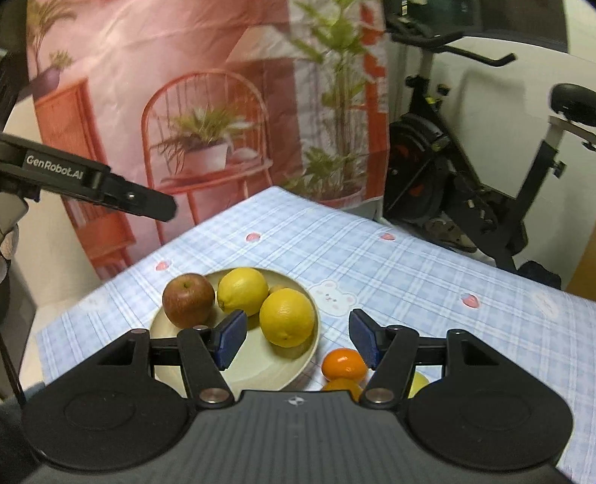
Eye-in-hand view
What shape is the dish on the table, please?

Round

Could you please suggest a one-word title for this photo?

Robotics

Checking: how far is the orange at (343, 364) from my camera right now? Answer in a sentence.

The estimated depth of the orange at (343, 364) from the camera is 228 millimeters.

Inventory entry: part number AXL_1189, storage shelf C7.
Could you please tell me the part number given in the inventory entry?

The part number is AXL_1189.

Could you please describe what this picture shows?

A black robotic gripper faces a table with a checked cloth and a plate of fruit, with a printed backdrop and an exercise bike behind it.

